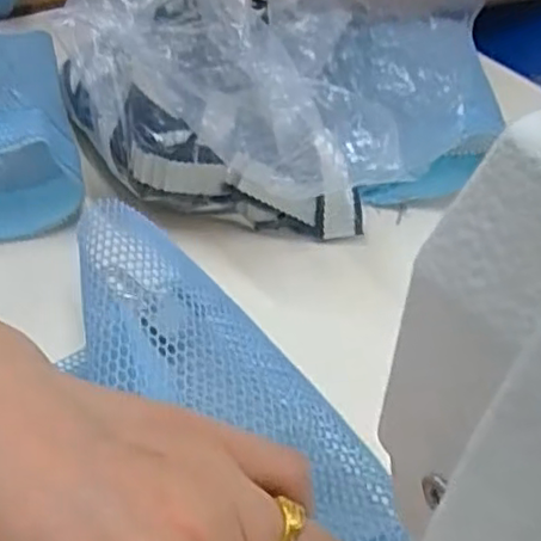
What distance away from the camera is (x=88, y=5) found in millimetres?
346

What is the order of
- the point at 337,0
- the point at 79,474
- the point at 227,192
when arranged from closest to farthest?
1. the point at 79,474
2. the point at 227,192
3. the point at 337,0

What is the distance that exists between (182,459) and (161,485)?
0.040ft

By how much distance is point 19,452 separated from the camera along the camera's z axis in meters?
0.193

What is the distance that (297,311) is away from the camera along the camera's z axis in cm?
38.0

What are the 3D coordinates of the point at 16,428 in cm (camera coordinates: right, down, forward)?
(-7.0, 4.3, 19.8)

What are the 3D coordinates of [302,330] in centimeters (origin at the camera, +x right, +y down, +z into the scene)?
(1.5, 2.9, 38.1)

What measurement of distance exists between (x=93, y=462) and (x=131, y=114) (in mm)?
229

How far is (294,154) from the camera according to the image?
37.8cm

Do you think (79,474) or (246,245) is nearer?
(79,474)

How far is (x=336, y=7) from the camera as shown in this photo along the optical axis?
1.388 feet

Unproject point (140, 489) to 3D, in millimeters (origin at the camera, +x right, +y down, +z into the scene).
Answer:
(-35, 58, 199)

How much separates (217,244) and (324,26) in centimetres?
13.7

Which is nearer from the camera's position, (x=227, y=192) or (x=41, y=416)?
(x=41, y=416)

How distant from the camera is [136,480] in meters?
0.201

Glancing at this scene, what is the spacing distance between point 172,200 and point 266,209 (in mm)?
50

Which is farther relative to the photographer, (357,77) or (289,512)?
(357,77)

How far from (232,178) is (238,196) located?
0.039 ft

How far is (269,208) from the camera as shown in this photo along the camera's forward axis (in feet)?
1.283

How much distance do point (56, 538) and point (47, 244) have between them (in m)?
0.231

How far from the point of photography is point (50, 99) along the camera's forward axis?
0.478 metres

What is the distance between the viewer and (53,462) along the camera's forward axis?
0.195 m

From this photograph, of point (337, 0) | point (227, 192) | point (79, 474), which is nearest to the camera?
point (79, 474)
